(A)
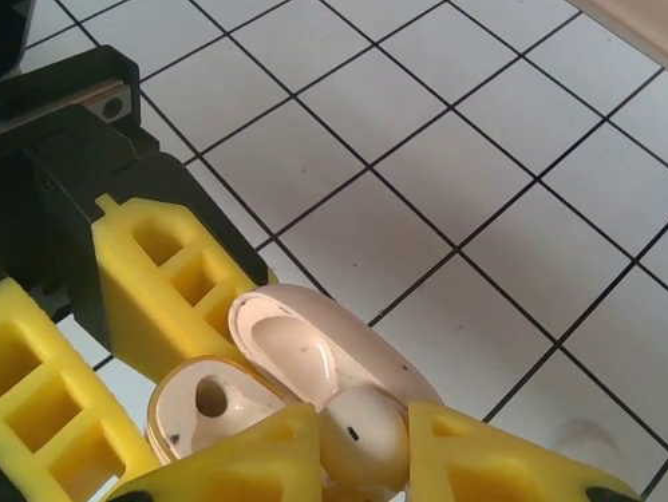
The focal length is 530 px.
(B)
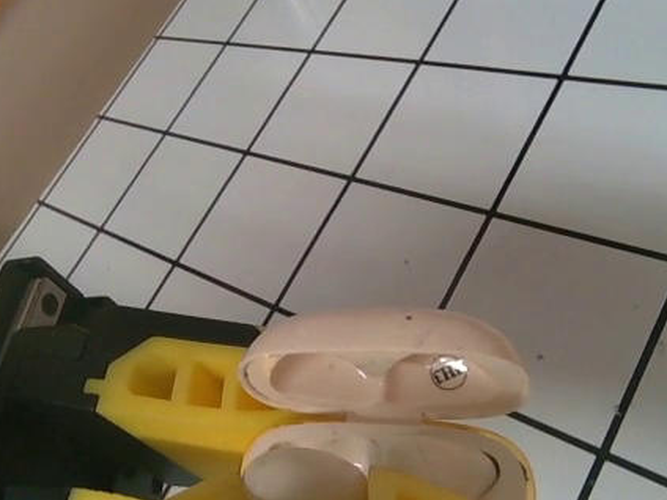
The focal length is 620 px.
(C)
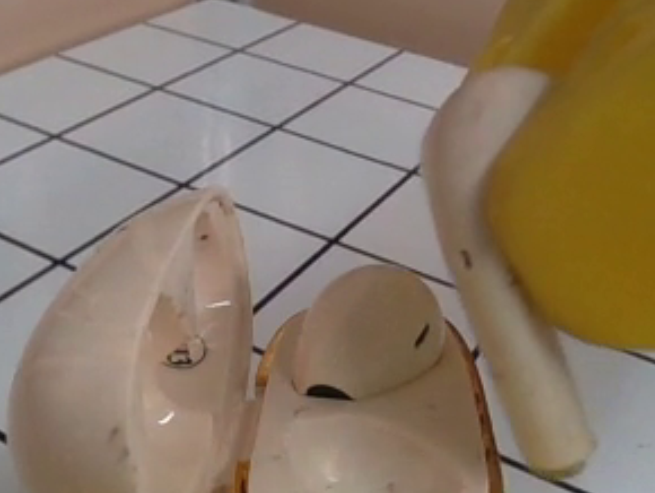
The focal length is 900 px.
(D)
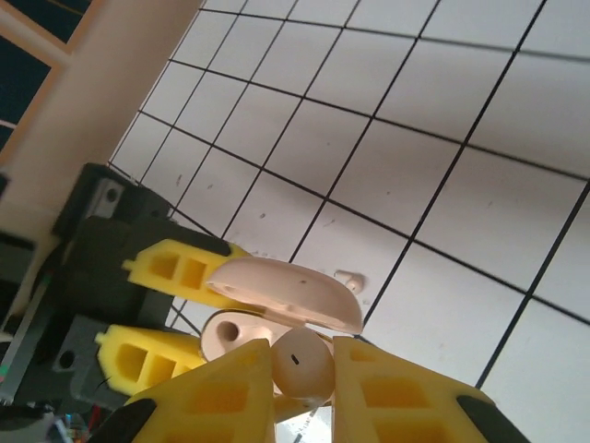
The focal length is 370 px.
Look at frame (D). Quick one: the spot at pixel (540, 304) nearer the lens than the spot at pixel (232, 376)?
No.

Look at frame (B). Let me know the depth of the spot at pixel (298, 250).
15.9 inches.

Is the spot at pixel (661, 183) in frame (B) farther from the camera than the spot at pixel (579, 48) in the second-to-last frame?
Yes.

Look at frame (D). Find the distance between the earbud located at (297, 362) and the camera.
3.3 inches.

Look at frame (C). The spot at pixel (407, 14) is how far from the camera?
31.4 inches.

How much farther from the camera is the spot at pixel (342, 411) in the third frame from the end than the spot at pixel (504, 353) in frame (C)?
2.2 inches.

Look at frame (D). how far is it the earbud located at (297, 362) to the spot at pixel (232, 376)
0.7 inches.

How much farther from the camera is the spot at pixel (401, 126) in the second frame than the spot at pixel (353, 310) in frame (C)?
13.1 inches.

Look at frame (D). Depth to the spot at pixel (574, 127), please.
11.6 inches.

